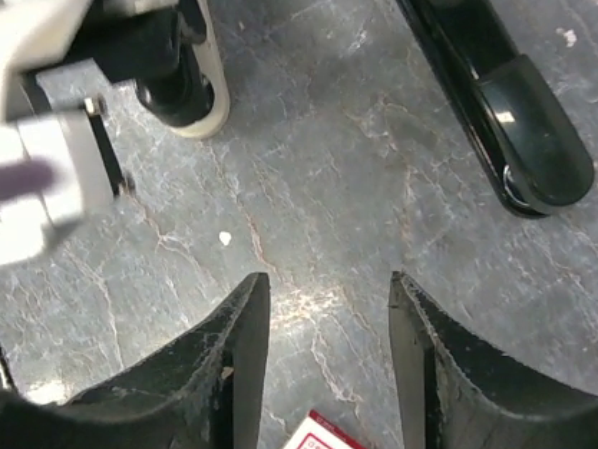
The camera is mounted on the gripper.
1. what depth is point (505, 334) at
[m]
0.283 m
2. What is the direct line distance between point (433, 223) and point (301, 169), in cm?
7.4 cm
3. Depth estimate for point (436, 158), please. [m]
0.283 m
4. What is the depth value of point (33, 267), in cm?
32.8 cm
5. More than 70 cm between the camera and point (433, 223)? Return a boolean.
false
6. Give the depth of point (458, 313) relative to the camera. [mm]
286 mm
